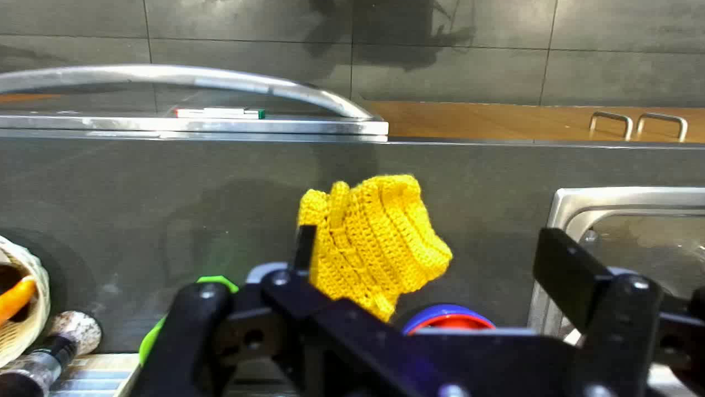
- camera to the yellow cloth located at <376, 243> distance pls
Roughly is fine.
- 44 centimeters.
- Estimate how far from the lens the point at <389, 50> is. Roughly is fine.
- 122 centimeters.
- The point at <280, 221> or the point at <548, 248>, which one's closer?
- The point at <548, 248>.
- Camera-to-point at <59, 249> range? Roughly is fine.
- 47 centimeters.
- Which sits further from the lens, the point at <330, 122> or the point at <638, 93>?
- The point at <638, 93>.
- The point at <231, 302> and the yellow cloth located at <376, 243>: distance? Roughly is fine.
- 34 centimeters.
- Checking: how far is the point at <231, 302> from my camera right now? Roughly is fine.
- 11 centimeters.
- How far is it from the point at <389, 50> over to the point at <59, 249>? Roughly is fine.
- 101 centimeters.
